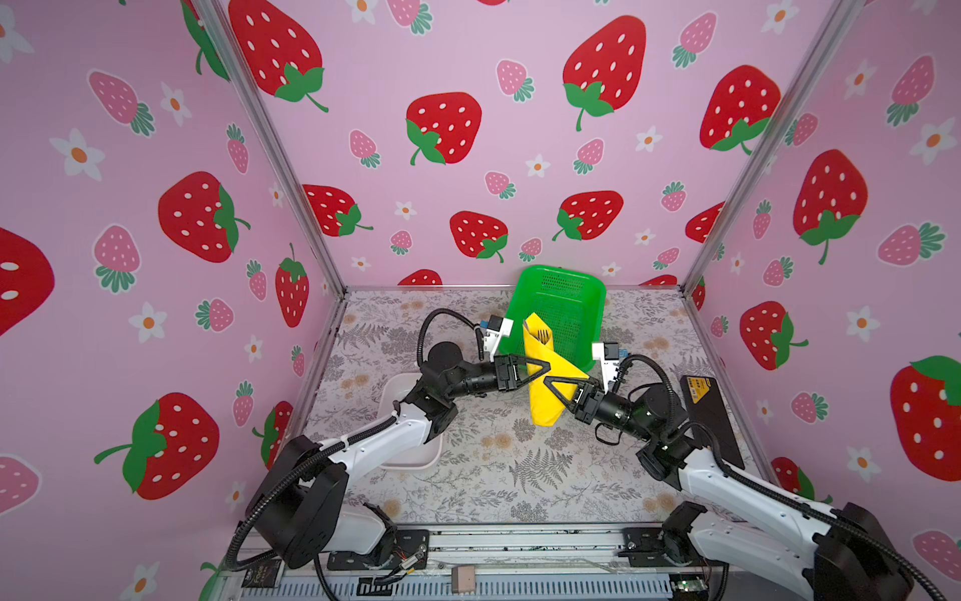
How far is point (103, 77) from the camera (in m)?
0.522
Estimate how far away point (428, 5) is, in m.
0.717
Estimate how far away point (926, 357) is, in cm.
57.8
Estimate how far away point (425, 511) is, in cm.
80.7
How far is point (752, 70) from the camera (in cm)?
81.1
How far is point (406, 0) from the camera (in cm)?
71.1
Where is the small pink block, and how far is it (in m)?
(462, 578), 0.701 m
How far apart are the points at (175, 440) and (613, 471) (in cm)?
87.2
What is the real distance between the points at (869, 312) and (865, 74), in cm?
44.0
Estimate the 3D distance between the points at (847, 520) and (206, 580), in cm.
104.6
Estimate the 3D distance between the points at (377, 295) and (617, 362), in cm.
85.3
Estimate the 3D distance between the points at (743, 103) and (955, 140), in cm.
40.6
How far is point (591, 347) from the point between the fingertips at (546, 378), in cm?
10.2
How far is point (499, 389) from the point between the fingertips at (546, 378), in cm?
10.3
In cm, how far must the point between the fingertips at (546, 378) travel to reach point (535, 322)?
11.0
